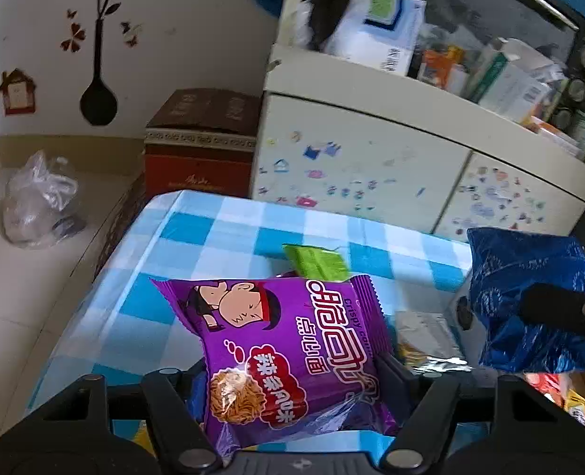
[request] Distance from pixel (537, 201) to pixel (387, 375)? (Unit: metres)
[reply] 0.475
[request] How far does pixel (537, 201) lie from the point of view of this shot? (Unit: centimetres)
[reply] 43.3
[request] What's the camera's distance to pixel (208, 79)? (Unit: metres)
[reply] 0.810
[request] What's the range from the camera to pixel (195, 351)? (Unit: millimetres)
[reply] 270
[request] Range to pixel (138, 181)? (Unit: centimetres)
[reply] 89.0
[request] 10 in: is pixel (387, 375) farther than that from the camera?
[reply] No
